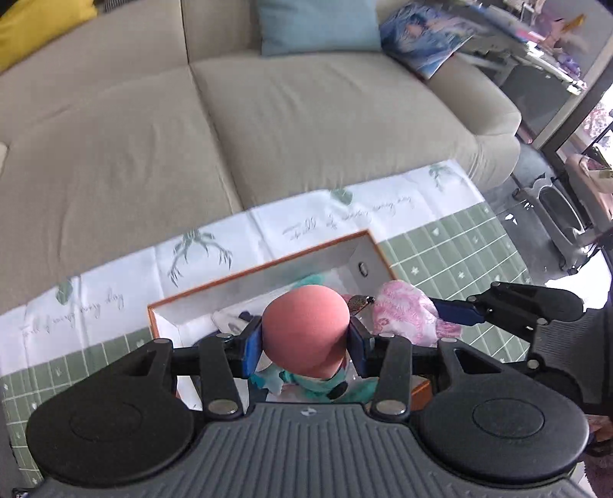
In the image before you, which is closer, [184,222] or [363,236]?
[363,236]

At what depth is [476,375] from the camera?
2.44 inches

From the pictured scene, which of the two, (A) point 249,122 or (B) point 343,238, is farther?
(A) point 249,122

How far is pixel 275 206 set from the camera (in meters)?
0.49

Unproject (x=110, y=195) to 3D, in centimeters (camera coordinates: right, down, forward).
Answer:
(-38.0, -11.4, 44.8)

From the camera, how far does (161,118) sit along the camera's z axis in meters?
0.55

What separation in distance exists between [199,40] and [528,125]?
7.123 feet

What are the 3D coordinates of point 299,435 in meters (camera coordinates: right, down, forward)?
(-0.002, 0.037, 0.051)

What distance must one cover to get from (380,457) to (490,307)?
0.16 meters

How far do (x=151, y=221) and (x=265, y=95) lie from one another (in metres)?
0.40

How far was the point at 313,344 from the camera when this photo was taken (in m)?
0.11

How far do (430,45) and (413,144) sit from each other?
47.2cm

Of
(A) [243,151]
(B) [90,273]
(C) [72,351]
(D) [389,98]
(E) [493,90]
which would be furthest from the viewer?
(E) [493,90]

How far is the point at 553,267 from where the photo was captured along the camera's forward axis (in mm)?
1050

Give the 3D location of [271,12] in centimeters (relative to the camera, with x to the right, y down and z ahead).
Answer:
(-10.7, -70.9, 60.6)

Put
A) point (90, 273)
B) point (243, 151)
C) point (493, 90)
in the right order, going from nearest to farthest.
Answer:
point (90, 273) → point (243, 151) → point (493, 90)

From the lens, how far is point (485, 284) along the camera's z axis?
0.48 metres

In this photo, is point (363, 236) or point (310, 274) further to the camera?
point (310, 274)

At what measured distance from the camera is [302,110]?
595 mm

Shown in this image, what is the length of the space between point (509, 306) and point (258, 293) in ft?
1.05

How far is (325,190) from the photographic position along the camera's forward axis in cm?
52.8

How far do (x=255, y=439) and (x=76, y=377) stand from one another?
47.5 centimetres

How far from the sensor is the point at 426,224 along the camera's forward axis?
0.52 metres
